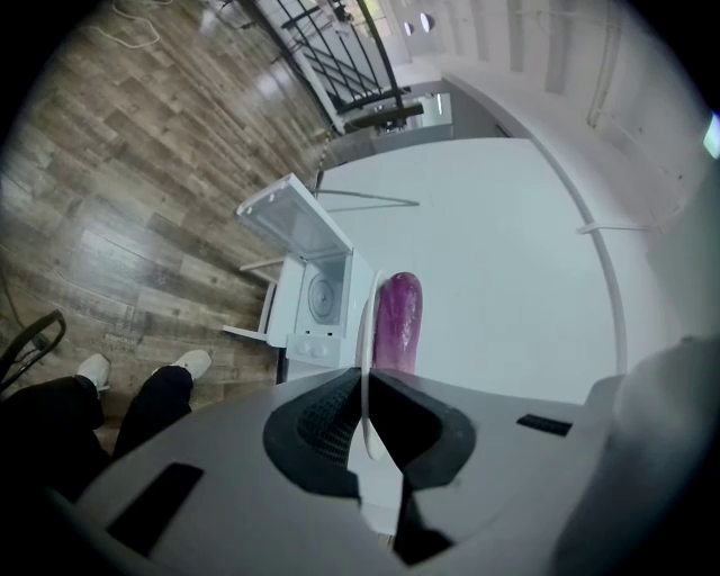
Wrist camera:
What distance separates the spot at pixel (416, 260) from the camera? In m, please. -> Around 0.889 meters.
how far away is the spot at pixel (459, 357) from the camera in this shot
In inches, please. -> Looks like 26.4 inches.
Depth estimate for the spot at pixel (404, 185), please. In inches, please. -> 43.0 inches or so.
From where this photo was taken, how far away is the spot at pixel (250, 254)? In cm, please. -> About 89.5 centimeters.
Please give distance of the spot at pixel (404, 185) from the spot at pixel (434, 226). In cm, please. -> It's about 43.7 centimeters.
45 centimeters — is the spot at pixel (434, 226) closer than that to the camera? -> No.
